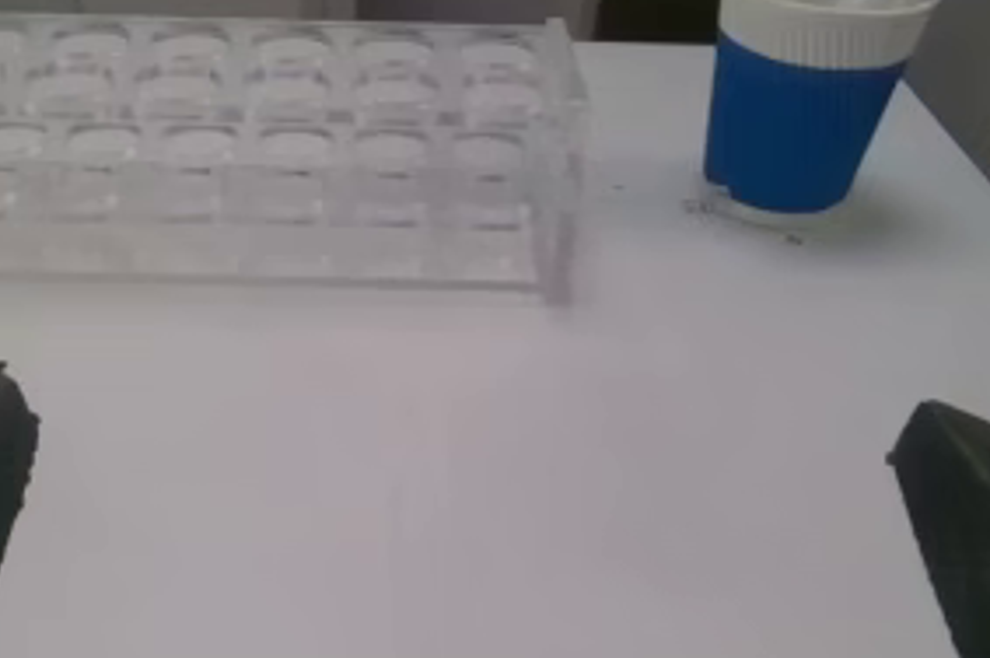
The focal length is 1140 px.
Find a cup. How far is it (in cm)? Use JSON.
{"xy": [809, 64], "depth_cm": 40.4}
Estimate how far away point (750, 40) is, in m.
0.41
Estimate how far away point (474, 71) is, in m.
0.41
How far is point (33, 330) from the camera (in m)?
0.39
